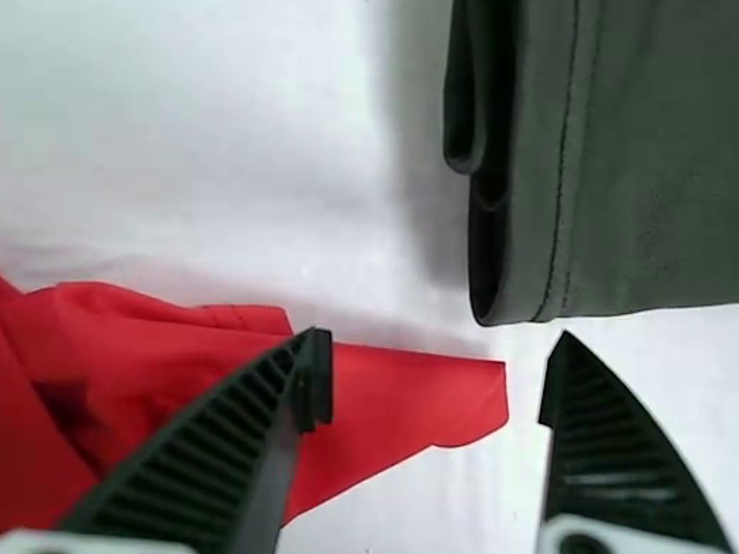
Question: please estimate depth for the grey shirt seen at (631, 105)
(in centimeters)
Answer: About 14.6 cm.

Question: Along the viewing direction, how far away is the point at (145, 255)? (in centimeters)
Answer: About 16.7 cm.

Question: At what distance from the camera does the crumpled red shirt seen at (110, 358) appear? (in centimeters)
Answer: About 15.0 cm.

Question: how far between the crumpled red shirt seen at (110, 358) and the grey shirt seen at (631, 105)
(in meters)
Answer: About 0.134 m.

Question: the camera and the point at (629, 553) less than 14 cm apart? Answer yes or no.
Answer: Yes.

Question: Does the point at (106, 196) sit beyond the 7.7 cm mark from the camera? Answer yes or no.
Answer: Yes.

